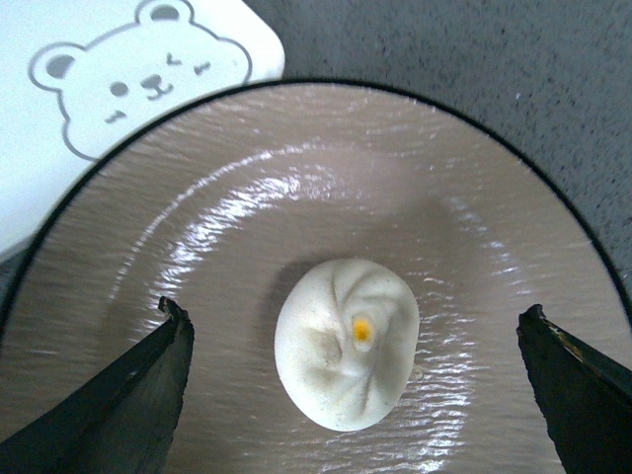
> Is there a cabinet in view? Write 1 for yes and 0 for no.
0
> The small cream-white pleated bun or the surface at (x=606, y=422): which one is farther away from the camera? Reply in plain English.
From the camera's viewpoint, the farther of the small cream-white pleated bun and the surface at (x=606, y=422) is the small cream-white pleated bun.
